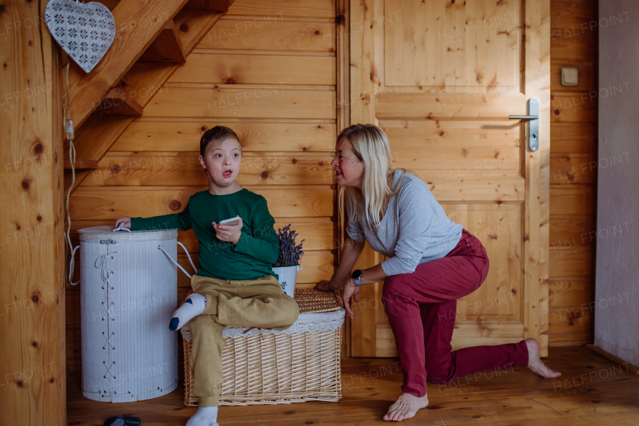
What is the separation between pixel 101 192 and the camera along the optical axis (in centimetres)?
199

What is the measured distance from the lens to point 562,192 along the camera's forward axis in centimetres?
229

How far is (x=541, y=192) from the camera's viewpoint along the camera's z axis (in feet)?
6.96

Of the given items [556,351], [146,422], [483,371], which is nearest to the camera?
[146,422]

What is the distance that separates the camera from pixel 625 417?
153 cm

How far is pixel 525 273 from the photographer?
214 centimetres

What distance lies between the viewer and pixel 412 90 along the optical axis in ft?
6.88

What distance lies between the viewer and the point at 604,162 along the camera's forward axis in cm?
216

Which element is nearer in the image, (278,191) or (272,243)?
(272,243)

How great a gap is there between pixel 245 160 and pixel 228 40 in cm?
56

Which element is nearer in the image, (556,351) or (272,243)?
(272,243)

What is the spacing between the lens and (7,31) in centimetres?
130

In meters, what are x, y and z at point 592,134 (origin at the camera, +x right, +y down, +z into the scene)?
(1.41, -0.41, 2.28)

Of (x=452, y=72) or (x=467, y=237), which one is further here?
(x=452, y=72)

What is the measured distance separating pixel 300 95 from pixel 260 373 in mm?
1231

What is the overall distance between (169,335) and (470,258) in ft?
4.00

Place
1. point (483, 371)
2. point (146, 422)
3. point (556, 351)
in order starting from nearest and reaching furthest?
1. point (146, 422)
2. point (483, 371)
3. point (556, 351)

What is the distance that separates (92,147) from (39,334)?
2.96ft

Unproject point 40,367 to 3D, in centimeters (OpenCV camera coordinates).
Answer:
(-85, 47, 134)

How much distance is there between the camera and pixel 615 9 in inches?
82.6

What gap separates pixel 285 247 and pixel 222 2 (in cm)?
110

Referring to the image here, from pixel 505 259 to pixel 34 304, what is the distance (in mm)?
1950

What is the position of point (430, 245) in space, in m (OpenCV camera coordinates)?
(0.42, 0.12, 1.69)
